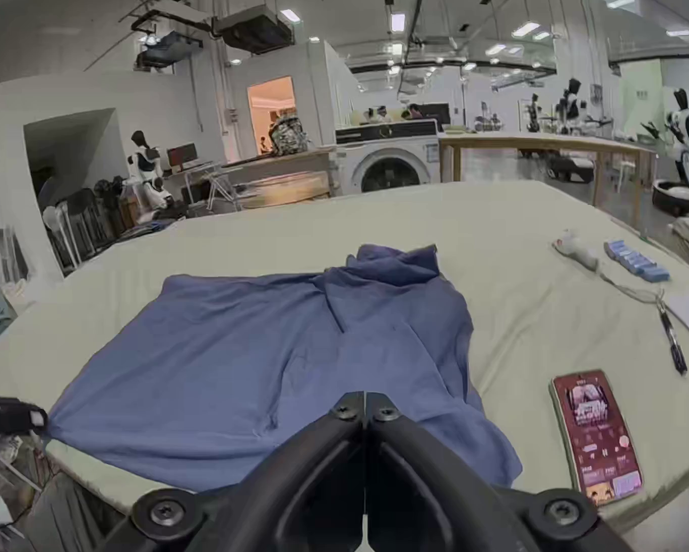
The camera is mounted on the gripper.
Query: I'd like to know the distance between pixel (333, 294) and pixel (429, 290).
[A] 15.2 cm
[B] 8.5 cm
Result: A
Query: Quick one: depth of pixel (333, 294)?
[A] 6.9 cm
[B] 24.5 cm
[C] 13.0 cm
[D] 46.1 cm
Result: D
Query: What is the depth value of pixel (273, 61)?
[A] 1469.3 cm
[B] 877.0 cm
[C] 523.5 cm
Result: C
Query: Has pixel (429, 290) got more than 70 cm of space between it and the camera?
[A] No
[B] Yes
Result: A
